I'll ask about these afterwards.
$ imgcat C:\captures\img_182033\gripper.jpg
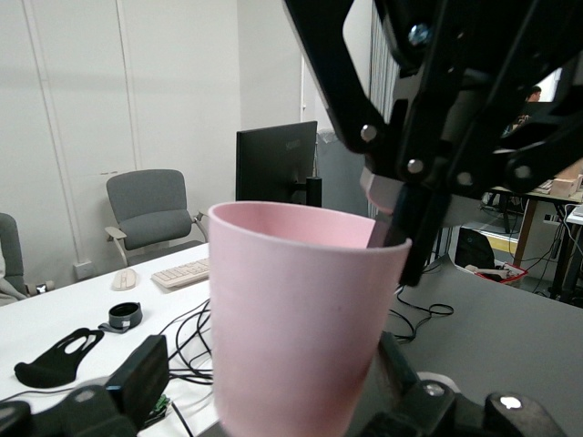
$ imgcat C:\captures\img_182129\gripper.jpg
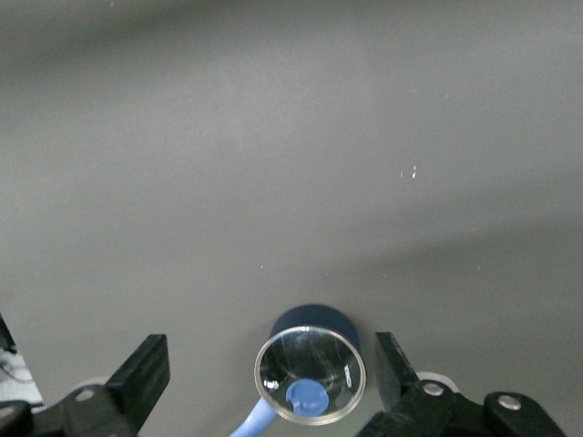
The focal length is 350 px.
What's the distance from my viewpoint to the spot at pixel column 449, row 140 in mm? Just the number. 516
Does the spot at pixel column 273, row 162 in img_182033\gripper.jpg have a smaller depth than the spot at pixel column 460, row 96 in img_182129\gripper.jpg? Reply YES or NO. NO
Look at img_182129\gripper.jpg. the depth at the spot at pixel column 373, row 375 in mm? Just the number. 619
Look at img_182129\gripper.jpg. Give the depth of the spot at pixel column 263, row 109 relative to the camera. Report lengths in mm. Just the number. 536
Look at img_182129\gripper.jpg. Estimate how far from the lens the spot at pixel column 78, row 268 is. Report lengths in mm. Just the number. 635
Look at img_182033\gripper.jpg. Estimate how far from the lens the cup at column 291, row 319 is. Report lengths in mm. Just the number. 105
